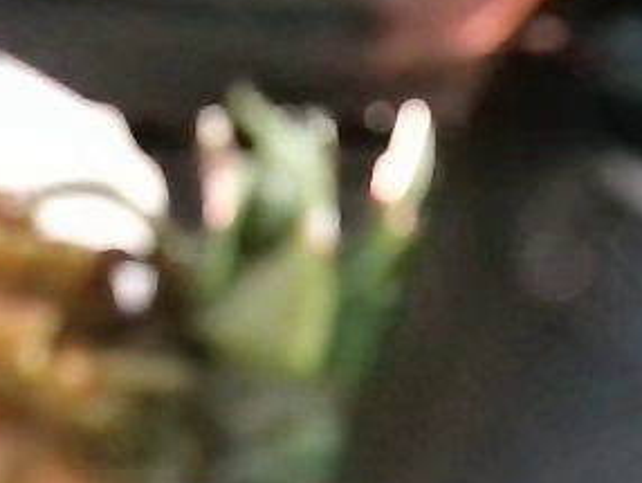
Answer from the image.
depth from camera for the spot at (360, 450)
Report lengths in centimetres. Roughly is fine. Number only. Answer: 7
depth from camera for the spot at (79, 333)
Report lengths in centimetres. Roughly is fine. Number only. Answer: 10
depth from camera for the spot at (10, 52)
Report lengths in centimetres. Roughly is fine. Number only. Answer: 7
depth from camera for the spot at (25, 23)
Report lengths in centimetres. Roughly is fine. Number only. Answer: 6
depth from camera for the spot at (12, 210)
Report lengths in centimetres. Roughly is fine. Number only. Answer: 12
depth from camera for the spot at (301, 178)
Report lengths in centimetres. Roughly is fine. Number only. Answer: 11
